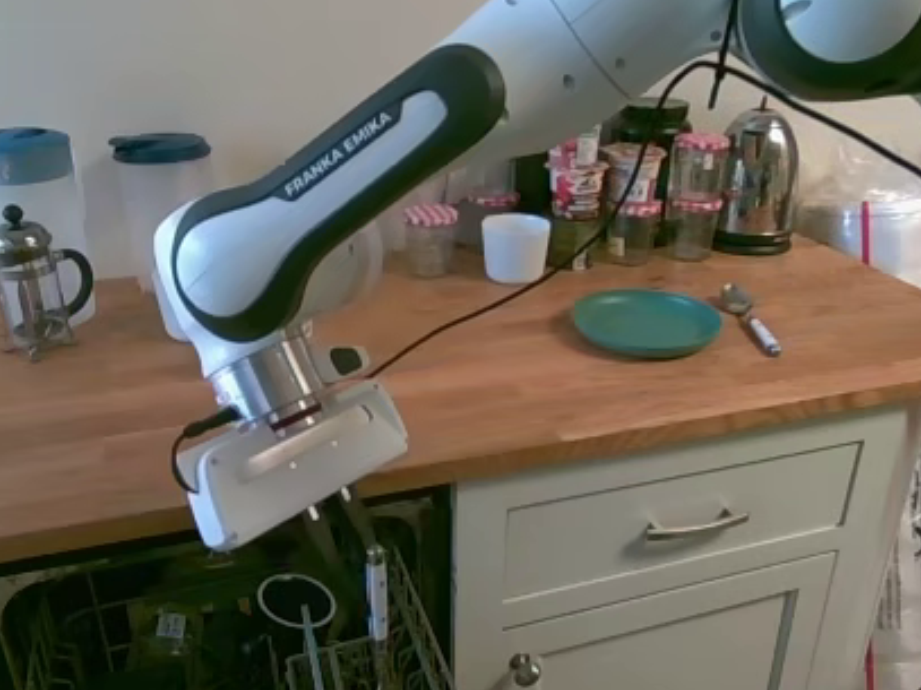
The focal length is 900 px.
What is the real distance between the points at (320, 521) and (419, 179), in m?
0.296
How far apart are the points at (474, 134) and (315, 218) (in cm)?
11.0
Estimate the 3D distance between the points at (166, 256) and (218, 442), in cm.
15.1
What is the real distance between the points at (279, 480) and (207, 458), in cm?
6.1
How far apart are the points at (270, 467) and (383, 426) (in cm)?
11.8
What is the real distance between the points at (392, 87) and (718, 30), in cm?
19.9
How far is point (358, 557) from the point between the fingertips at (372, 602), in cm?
3.8
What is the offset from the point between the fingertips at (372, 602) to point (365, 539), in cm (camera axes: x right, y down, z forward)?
-0.6, -5.1, 0.1
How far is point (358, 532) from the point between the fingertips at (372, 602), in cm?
5.8
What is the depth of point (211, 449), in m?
0.659
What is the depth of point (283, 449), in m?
0.700
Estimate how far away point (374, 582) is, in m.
0.723
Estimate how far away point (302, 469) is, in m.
0.702
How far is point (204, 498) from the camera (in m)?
0.653
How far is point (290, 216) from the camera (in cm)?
56.3
